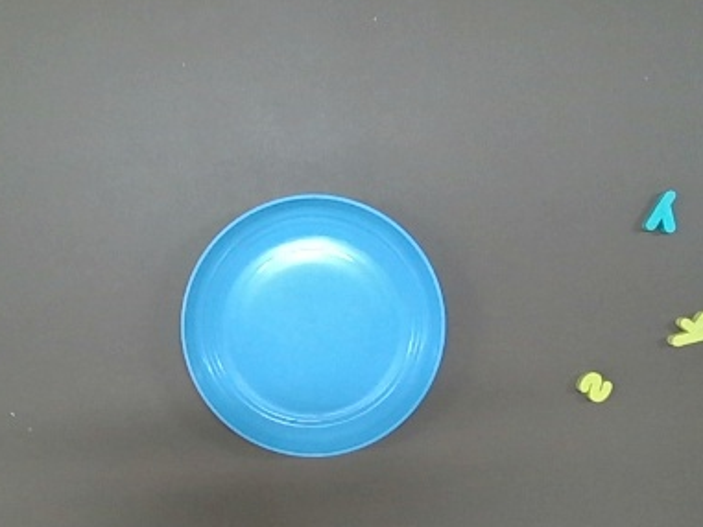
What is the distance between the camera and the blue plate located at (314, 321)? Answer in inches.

21.7 inches

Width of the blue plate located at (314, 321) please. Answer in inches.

7.7 inches

